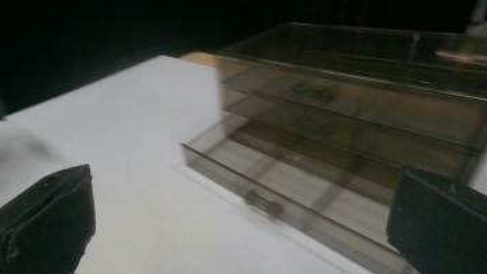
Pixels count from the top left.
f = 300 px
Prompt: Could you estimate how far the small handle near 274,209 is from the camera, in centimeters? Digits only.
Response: 24.6

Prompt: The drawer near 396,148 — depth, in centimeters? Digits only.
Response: 22.4

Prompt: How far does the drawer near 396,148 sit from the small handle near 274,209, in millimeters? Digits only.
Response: 102

